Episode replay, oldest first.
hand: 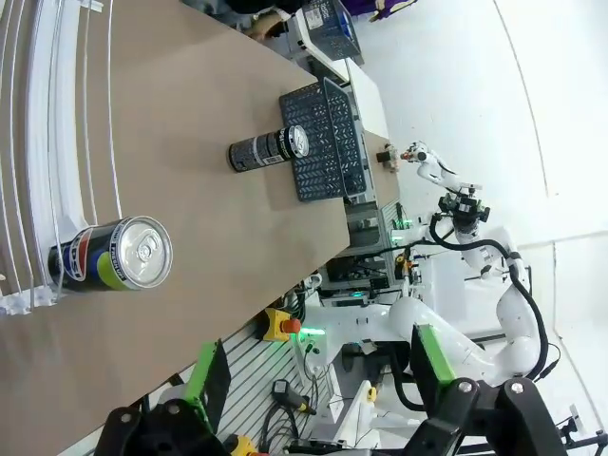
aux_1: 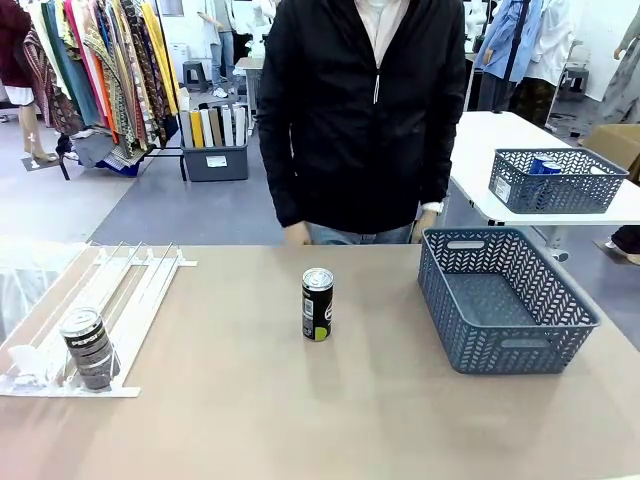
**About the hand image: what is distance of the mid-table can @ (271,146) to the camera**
~0.551 meters

